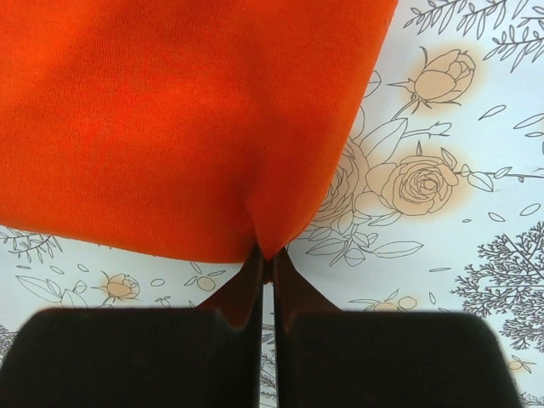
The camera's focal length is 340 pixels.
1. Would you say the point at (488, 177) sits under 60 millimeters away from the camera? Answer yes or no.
No
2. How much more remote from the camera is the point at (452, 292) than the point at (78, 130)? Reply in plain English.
Around 31 millimeters, I think.
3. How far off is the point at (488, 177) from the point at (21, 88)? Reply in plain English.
That's roughly 173 millimeters.
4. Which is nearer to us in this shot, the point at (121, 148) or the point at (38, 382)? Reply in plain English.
The point at (38, 382) sits closer.
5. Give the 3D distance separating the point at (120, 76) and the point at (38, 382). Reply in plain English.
108 millimeters
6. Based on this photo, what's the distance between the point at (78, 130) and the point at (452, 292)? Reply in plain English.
I get 171 millimeters.
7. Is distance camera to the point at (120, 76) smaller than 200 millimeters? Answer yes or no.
Yes
